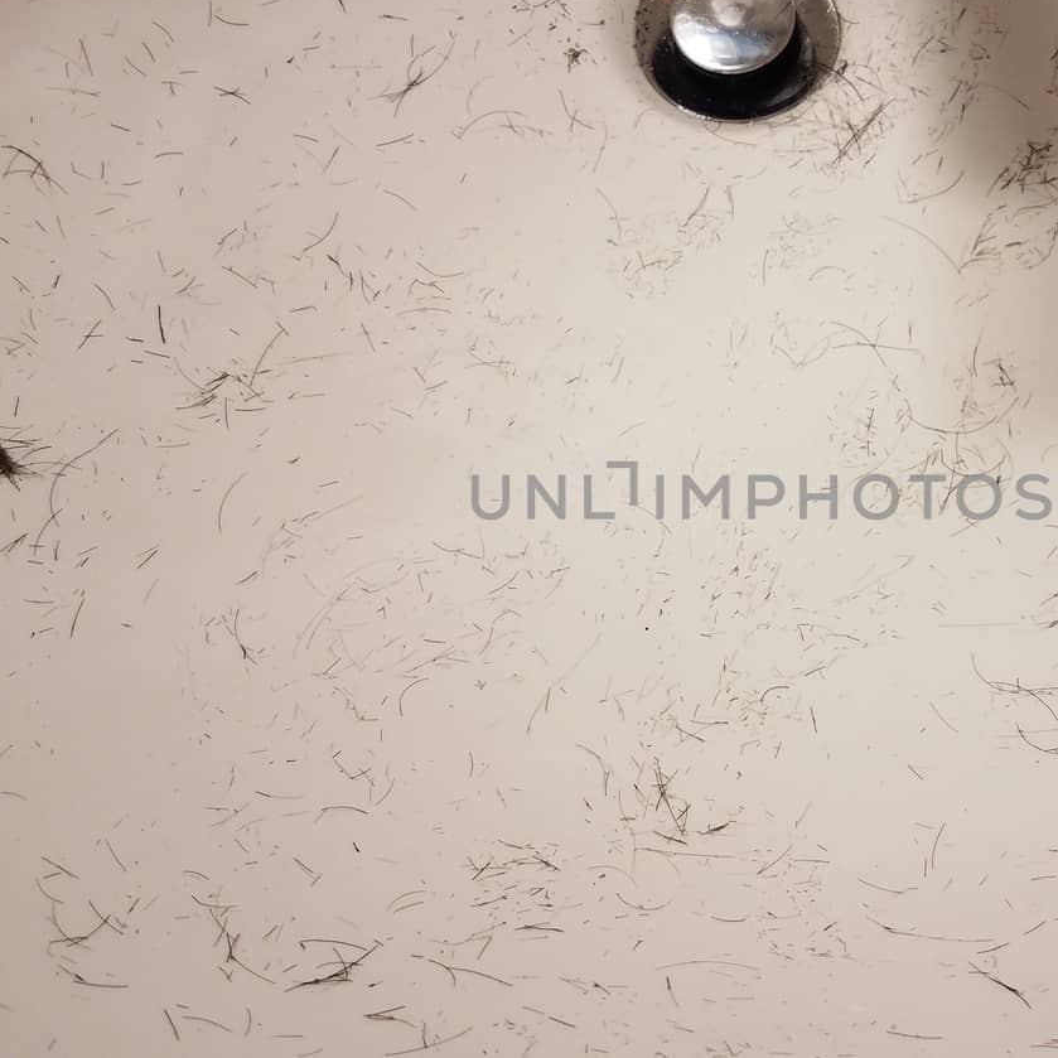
Query: In this image, is the chrome drain stopper over 0.26 metres away from the camera? Return a boolean.
Result: true
Query: How distant is the spot at (x=525, y=23) from the chrome drain stopper near (x=737, y=34), in m? Answer in a sentence.
Result: The chrome drain stopper near (x=737, y=34) and the spot at (x=525, y=23) are 0.066 metres apart.
Query: Tell me how far it is between the spot at (x=158, y=415) and the spot at (x=788, y=327). Use m. Answer in a sentence.
Result: The distance of the spot at (x=158, y=415) from the spot at (x=788, y=327) is about 0.188 metres.
Query: What's the z-distance of the spot at (x=525, y=23) from the camera, in m? Answer in a sentence.
Result: The depth at the spot at (x=525, y=23) is 0.477 metres.
